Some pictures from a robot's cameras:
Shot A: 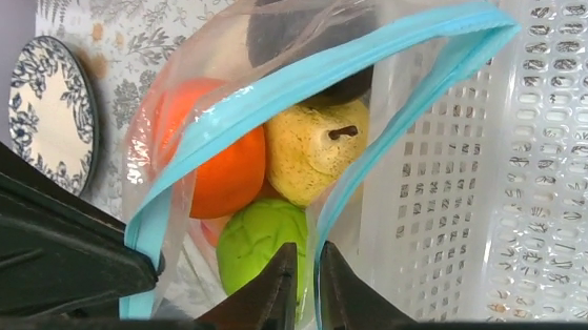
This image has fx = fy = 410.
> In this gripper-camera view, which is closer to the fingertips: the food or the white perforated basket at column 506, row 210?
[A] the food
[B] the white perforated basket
[A]
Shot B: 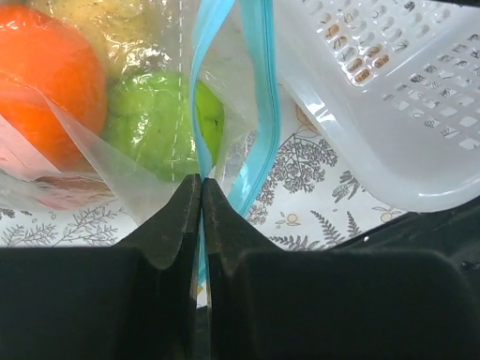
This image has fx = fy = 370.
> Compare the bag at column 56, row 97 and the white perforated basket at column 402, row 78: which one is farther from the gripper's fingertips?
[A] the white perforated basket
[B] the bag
[A]
